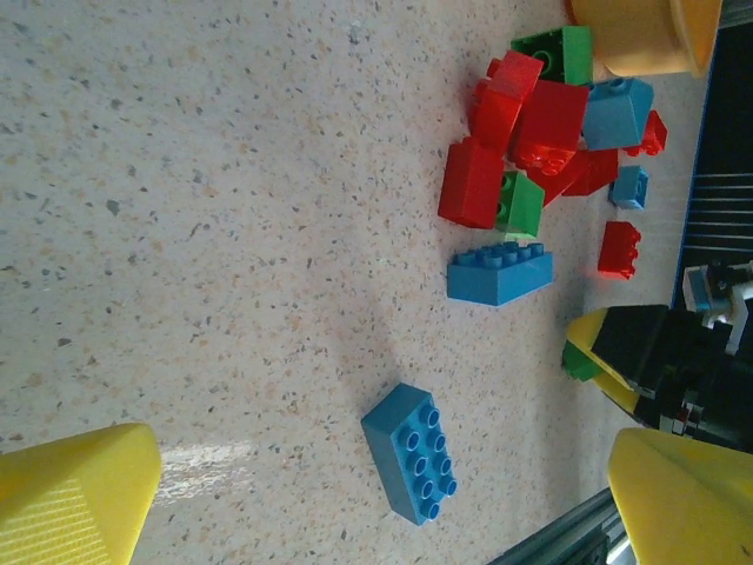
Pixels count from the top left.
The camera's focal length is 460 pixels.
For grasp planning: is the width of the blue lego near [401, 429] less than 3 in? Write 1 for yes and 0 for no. 1
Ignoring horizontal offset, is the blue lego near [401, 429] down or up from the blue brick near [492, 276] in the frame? down
